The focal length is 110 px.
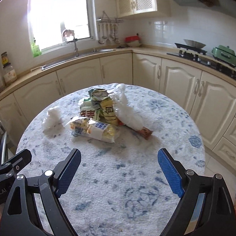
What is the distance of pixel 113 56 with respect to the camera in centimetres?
101.9

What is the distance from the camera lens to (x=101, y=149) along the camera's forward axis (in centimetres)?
23.7

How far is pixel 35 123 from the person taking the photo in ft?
1.077

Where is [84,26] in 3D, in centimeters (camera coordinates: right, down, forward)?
(-49.8, -134.9, 119.8)

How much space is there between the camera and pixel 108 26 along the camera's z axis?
4.115 feet

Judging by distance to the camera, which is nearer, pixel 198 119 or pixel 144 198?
pixel 144 198

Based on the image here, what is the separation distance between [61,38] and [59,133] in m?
1.535

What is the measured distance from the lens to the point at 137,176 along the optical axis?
182 millimetres

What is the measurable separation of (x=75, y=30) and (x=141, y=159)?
1775mm

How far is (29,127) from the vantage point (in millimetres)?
313

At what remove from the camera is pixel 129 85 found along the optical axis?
477 mm

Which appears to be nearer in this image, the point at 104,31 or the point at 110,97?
the point at 110,97

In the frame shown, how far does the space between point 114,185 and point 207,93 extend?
923 millimetres

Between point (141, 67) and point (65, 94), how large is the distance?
83.9 centimetres

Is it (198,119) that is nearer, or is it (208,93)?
(208,93)

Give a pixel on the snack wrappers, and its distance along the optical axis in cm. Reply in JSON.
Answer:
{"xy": [93, 128], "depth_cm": 24.3}

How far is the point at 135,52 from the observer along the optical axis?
3.587 feet

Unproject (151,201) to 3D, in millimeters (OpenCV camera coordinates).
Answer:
(56, 137, 142)
